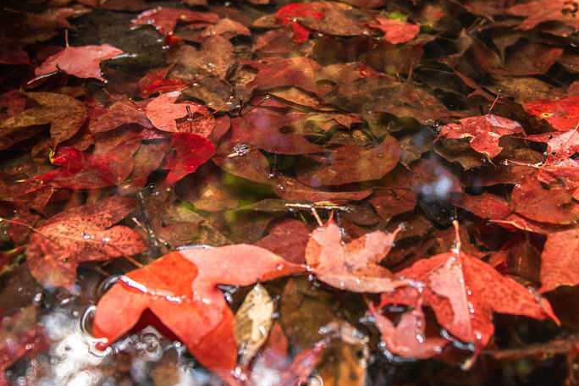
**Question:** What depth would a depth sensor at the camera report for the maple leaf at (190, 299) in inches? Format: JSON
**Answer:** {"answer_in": 13.1}

